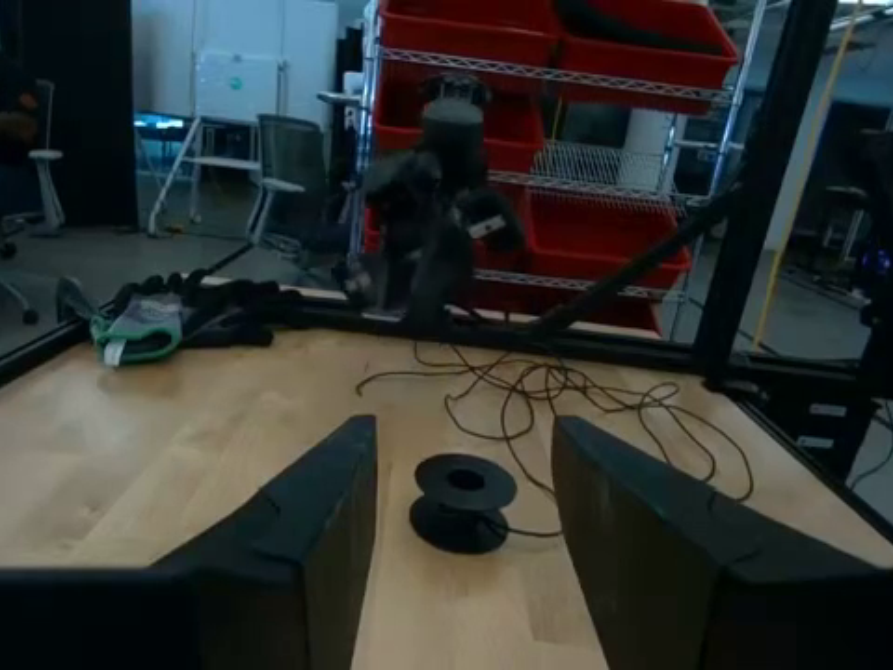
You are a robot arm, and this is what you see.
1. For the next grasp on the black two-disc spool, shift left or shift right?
right
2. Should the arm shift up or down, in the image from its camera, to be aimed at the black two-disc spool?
down
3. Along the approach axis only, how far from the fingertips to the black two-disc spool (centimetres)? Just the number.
24.7
